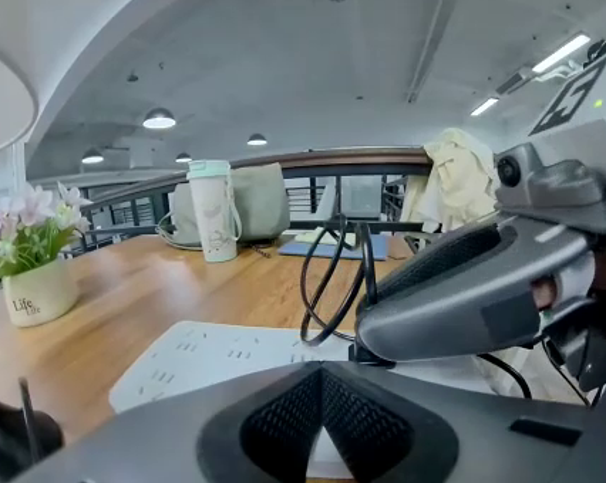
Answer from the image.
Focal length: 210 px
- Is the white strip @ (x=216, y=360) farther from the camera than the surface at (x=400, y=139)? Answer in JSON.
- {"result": false}
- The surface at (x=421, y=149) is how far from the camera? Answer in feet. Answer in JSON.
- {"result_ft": 1.8}
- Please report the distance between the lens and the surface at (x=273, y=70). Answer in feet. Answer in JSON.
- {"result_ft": 11.4}
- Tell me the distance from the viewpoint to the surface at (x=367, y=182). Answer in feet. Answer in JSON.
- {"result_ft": 18.1}
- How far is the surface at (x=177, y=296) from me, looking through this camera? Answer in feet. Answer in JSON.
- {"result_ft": 0.9}
